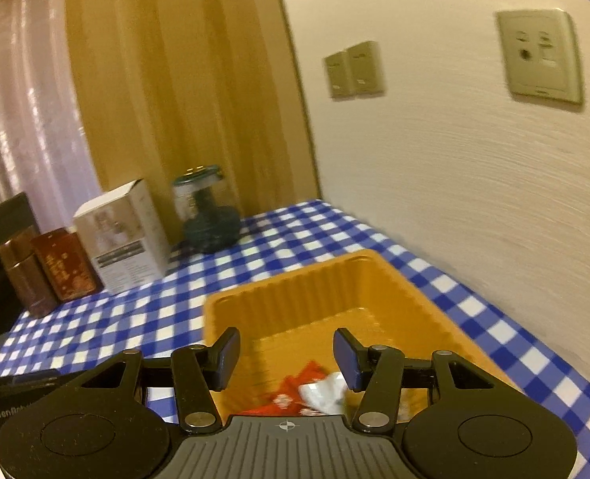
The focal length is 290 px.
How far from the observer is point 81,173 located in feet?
3.97

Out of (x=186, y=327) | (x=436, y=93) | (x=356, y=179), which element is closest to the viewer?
(x=436, y=93)

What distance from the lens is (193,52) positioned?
531 millimetres

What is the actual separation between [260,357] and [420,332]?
0.18m

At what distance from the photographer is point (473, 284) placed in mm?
340

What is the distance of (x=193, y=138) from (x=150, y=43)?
25.6cm

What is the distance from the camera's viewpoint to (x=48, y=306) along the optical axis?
484 millimetres

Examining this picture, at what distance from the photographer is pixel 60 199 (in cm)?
118.8

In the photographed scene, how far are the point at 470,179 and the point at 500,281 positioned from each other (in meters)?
0.13

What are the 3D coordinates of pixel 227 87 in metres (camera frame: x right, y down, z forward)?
(-0.147, -0.342, 0.590)

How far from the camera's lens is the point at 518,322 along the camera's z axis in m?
0.27

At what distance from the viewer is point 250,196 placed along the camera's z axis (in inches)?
27.64

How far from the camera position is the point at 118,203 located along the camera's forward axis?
0.46 m

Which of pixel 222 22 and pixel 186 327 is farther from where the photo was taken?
pixel 222 22

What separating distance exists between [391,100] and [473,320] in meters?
0.32

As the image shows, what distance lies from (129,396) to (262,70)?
27.29 inches

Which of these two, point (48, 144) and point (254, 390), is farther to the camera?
point (48, 144)

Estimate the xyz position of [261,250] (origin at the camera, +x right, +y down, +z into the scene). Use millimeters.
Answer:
(-63, 22, 561)

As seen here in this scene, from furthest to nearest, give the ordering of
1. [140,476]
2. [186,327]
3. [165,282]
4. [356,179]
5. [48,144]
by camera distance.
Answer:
[48,144], [356,179], [165,282], [186,327], [140,476]

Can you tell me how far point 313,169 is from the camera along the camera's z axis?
73.4 cm

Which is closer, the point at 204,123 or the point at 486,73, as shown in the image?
the point at 486,73

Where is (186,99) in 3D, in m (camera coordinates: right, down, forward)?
(-0.232, -0.311, 0.567)

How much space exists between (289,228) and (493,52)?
1.661 ft
